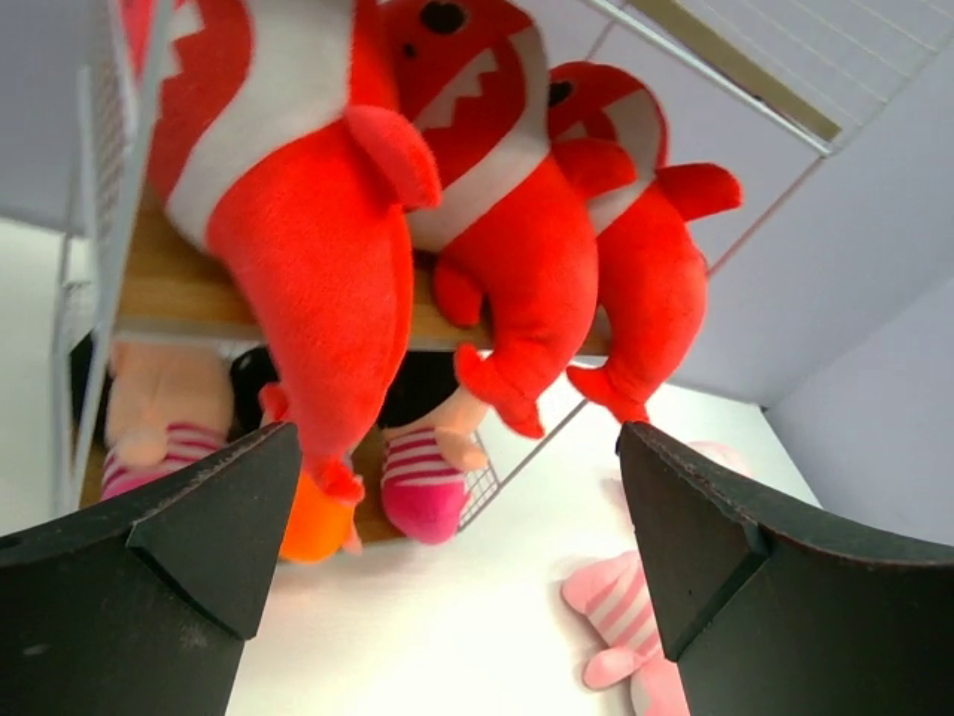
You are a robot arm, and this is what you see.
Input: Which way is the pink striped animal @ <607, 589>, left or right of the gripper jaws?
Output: Right
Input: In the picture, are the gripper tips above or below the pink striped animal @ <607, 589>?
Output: Above
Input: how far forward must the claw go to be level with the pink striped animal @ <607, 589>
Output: ~8.5 centimeters
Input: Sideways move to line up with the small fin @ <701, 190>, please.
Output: Right 12.6 centimeters
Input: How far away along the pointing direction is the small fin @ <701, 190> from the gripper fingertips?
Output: ~19.1 centimeters
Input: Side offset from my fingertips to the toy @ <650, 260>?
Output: Right 9.8 centimeters
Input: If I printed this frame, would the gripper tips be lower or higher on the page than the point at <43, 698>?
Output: Higher
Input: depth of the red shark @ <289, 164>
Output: ~18.2 centimeters
